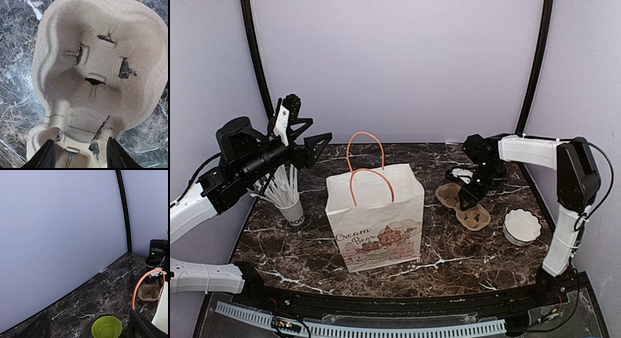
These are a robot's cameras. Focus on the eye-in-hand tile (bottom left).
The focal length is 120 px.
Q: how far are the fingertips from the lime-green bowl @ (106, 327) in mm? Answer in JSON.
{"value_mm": 403}

